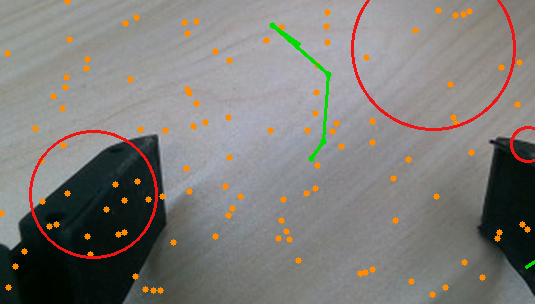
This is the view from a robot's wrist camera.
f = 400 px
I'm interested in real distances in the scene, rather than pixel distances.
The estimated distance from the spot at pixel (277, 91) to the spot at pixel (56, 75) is 6.8 cm.
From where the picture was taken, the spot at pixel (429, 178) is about 10.8 cm away.
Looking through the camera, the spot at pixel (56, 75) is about 12.6 cm away.
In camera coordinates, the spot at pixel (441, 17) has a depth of 13.4 cm.
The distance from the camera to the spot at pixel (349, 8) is 13.7 cm.
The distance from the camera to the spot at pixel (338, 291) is 9.6 cm.
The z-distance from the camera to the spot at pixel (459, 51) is 12.7 cm.
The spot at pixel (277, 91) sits 12.2 cm from the camera.
